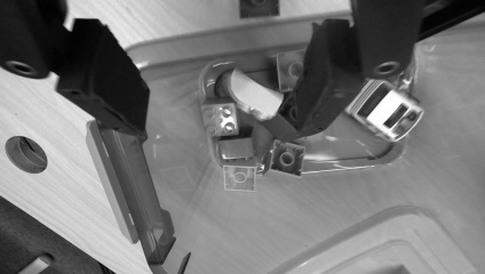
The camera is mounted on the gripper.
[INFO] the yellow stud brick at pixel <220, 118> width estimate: 0.033 m.
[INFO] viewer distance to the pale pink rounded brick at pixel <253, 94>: 0.201 m.
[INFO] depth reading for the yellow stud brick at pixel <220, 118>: 0.228 m.
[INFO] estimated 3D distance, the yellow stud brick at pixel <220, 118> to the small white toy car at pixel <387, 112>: 0.138 m.
